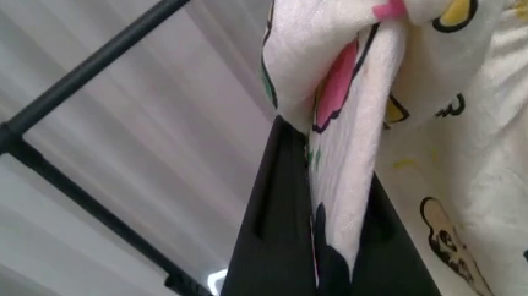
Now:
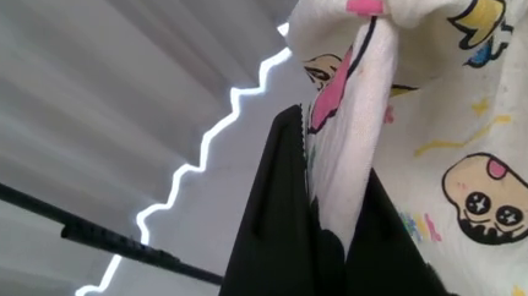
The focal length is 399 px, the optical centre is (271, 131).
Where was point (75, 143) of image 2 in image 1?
[171, 190]
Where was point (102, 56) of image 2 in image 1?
[211, 117]
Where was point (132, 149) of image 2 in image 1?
[217, 204]
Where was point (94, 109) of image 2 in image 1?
[194, 162]
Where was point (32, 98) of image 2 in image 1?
[147, 145]
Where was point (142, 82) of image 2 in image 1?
[239, 144]
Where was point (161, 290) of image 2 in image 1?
out of view
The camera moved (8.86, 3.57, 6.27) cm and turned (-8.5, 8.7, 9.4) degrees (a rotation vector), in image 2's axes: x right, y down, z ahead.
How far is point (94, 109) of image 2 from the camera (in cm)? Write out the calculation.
Same point in image 1: (194, 162)
Lens distortion: small
With the camera's turn undone = (194, 162) rotated by (8.5, -8.7, -9.4) degrees = (131, 121)
Disparity in x = 131 - 94 = 37 px
Pixels from centre = 131 - 271 = -140 px
Depth = (focal length * move right - pixels from centre * move ahead) / disparity = (399 * 8.86 - (-140) * 6.27) / 37 = (3535.14 - (-877.8)) / 37 = 4412.94 / 37 = 119.3 cm
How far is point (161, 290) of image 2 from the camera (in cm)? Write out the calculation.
Same point in image 1: out of view, so can't triangulate
Estimated depth: about 128.4 cm
